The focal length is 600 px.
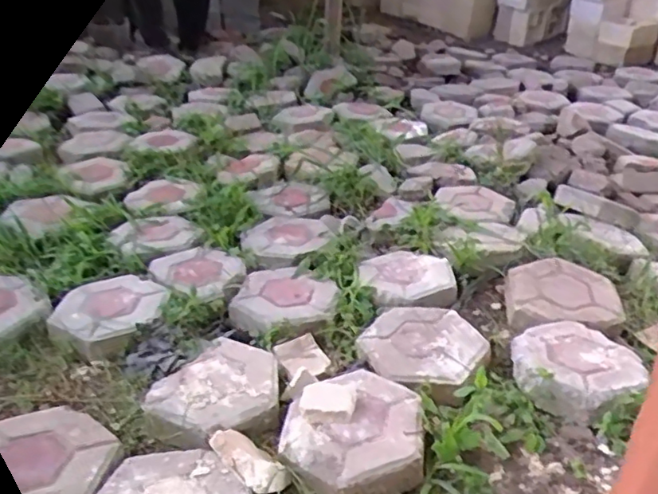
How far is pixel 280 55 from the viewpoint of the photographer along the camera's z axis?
7.720 feet

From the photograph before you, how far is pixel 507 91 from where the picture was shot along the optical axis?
2.430 m

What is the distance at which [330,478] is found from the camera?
0.773 meters

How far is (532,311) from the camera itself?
3.493 feet

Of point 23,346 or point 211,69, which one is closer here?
point 23,346

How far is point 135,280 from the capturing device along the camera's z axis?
111.0 cm

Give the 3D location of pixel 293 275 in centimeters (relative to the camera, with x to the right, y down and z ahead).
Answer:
(-7.0, 5.6, 117.8)

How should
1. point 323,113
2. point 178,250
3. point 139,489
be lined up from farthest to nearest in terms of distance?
1. point 323,113
2. point 178,250
3. point 139,489

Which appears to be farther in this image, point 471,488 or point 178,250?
point 178,250

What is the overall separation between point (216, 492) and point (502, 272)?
0.749 metres

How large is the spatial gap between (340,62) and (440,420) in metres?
1.908

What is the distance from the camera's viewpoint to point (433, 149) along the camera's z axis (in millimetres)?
1769

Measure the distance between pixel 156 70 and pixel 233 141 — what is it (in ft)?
1.500

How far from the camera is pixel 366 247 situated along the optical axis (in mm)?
1294

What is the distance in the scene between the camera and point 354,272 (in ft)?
3.896

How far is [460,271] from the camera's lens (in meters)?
1.214

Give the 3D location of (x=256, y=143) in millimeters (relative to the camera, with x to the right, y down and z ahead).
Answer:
(-209, -298, 1717)

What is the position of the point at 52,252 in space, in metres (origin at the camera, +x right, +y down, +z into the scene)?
(-0.544, 0.012, 1.178)

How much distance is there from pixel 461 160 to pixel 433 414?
1.017 metres

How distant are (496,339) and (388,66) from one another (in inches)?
69.73

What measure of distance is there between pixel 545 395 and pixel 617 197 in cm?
89.0

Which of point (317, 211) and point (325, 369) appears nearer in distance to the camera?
point (325, 369)

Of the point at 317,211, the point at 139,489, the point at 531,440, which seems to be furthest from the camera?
the point at 317,211
